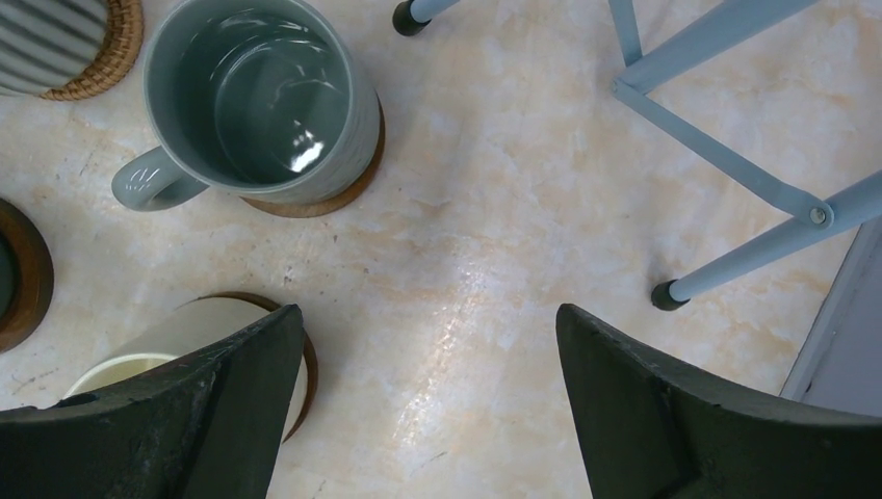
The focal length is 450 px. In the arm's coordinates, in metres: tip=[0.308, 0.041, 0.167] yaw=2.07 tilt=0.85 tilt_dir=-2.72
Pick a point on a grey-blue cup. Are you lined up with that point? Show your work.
Grey-blue cup: pixel (261, 94)
Where the gripper would land, going straight down: (412, 278)
Error right in the picture ≈ -0.092 m
Error up in the picture ≈ 0.113 m
Picture right, in the arm's axes = (cos(yaw), sin(yaw)) = (cos(2.07), sin(2.07)) = (-0.479, 0.878)
Picture up, in the arm's axes = (-sin(yaw), cos(yaw)) = (-0.878, -0.479)
Move = error right * picture right + error up * picture up = -0.092 * (-0.479, 0.878) + 0.113 * (-0.878, -0.479) = (-0.055, -0.135) m
Target = tip + move = (0.308, 0.041) + (-0.055, -0.135) = (0.253, -0.094) m
Distance to move = sqrt((-0.055)^2 + (-0.135)^2) = 0.146 m
Lined up (within 0.02 m)? 0.146 >= 0.02, so no
